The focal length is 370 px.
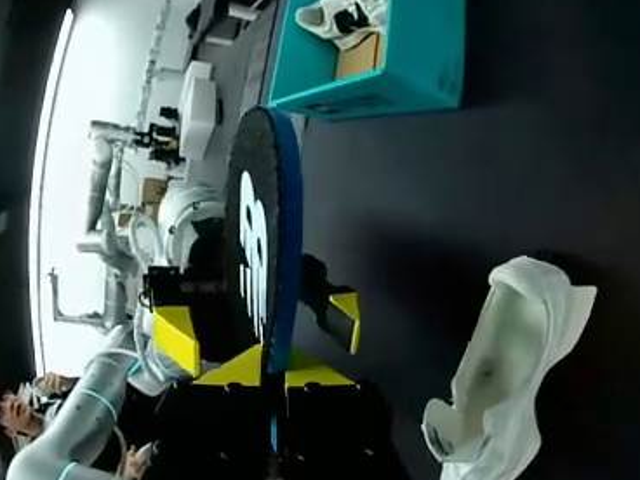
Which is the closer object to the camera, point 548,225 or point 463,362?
point 463,362

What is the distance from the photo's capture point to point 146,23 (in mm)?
3704

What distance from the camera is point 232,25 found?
159.75 inches

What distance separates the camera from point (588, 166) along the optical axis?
0.287 meters

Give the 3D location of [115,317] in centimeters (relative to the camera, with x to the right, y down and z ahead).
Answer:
(-106.9, 43.3, 169.7)

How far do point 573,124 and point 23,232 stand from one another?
17.287 ft

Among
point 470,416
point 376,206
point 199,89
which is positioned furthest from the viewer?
point 199,89

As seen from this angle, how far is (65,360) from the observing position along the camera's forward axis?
424.2 cm

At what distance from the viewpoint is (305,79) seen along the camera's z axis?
2.292 feet

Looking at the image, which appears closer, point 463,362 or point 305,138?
point 463,362

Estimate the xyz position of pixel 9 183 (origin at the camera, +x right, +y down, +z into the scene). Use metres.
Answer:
(-3.918, -0.651, 3.368)

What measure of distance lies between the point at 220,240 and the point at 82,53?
4910 mm

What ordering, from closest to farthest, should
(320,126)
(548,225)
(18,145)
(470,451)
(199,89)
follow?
(470,451) < (548,225) < (320,126) < (199,89) < (18,145)

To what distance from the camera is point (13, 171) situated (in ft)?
11.002

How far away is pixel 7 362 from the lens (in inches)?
149.26

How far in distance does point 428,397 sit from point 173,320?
0.398 metres

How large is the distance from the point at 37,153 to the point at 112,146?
10.923 ft

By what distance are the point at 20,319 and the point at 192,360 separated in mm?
5618

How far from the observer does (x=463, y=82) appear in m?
0.434

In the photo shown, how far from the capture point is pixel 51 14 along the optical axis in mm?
2995

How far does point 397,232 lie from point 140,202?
4.362 m

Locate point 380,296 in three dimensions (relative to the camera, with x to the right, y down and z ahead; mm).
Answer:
(96, 90, 571)

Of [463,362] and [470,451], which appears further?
[463,362]
